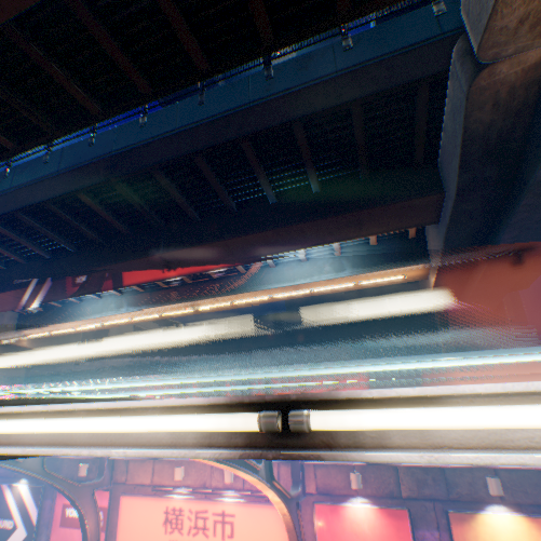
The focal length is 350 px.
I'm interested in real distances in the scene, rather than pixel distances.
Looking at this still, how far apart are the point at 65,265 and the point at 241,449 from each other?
18.4 meters

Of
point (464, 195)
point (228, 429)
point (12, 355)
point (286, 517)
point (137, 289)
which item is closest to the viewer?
point (228, 429)

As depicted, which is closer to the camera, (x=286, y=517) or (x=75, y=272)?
(x=286, y=517)

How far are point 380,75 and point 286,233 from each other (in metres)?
5.98

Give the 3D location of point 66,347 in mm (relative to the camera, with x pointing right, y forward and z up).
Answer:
(-17768, 28433, -6684)

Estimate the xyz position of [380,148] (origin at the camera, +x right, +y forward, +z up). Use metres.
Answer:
(3.66, 12.24, 4.08)

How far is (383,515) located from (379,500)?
0.37 metres

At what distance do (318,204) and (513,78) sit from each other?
21.3ft

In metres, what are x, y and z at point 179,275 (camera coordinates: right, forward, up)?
(-5.67, 21.00, -0.37)

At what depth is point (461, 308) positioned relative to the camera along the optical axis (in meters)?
19.3

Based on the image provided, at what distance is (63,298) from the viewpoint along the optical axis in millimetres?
23549

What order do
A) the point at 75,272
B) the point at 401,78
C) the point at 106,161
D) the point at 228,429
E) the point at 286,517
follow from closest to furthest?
the point at 228,429 < the point at 286,517 < the point at 401,78 < the point at 106,161 < the point at 75,272

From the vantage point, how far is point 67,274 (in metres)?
16.5

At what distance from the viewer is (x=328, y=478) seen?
34.2 feet

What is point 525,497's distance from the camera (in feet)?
29.6

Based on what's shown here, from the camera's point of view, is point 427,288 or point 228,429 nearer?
point 228,429

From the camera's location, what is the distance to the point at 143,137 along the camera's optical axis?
42.0 ft

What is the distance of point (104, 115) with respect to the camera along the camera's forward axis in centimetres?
1007

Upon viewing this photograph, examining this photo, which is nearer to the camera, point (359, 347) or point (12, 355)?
point (12, 355)

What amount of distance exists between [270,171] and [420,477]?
10.9 metres

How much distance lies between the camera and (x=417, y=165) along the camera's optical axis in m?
12.7

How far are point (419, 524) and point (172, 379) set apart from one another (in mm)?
31332

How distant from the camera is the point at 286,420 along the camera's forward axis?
5.06 feet
